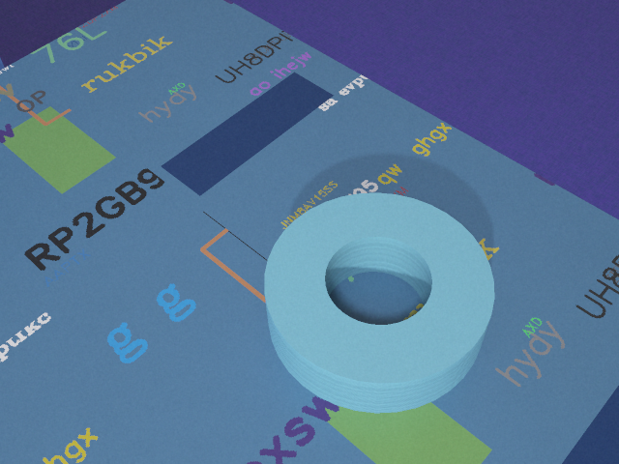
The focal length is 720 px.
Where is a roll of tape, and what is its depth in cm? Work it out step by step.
Pixel: (371, 352)
Edges: (266, 302), (493, 302)
Apparent span = 493 - 266 = 227 px
Physical span ≈ 6.6 cm
Depth = focal length * physical span / apparent span = 720 * 6.6 / 227 = 20.9 cm
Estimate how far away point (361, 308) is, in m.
0.232
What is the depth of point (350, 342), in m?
0.203
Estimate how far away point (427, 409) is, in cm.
21.0
